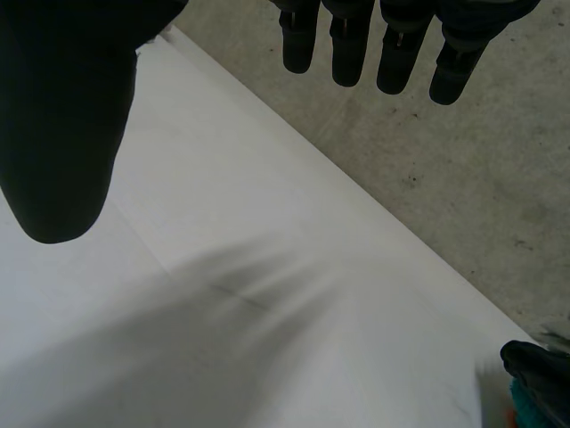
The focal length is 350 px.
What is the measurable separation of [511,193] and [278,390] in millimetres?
561

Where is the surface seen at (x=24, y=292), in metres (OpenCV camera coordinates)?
(-0.122, 0.039, 0.164)

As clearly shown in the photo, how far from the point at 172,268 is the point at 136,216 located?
0.05m

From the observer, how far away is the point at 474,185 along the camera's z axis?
2.002ft

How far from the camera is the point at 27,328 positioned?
15.3cm

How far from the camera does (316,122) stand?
74.5 cm

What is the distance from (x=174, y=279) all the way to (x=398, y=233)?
0.47m

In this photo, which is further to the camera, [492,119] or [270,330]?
[492,119]

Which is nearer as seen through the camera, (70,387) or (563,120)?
(70,387)

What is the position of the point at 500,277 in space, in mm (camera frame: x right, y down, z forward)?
(381, 116, 605)

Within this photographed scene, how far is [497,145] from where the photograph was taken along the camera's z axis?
1.925 feet

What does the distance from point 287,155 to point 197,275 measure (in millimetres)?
366

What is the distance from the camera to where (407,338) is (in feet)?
1.09

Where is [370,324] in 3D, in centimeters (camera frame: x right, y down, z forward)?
(7.9, 10.1, 31.3)

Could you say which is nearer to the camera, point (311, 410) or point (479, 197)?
point (311, 410)

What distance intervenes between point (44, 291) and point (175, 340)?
69mm

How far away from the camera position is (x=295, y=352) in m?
0.23

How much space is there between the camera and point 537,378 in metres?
0.29

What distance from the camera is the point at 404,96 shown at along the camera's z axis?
0.65 meters

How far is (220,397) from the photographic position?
0.18 metres

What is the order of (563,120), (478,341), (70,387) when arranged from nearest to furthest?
(70,387), (478,341), (563,120)

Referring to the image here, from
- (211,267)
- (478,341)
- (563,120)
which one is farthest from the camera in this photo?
(563,120)

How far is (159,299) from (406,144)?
57.6cm
